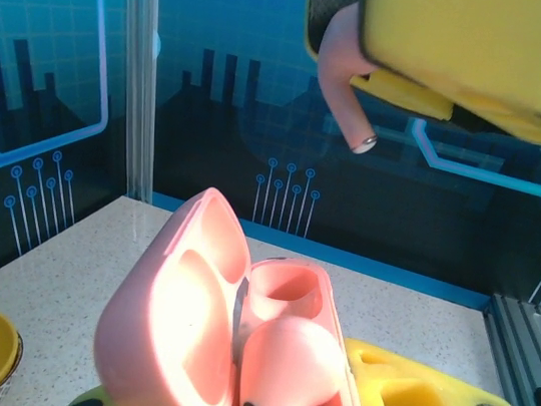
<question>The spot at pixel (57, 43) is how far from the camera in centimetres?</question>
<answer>about 56.1cm</answer>
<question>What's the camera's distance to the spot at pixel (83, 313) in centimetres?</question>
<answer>about 50.6cm</answer>
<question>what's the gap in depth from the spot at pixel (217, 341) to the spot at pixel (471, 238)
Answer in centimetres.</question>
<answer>about 60.7cm</answer>
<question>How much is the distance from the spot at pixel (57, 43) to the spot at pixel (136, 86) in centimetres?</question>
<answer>about 17.4cm</answer>
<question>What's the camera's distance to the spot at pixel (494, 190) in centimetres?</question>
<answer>about 63.0cm</answer>
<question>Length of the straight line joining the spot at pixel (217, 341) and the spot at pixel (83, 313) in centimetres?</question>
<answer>about 51.5cm</answer>
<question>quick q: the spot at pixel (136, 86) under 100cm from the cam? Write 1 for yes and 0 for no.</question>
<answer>1</answer>
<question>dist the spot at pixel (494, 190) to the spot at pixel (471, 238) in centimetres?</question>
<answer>about 9.3cm</answer>
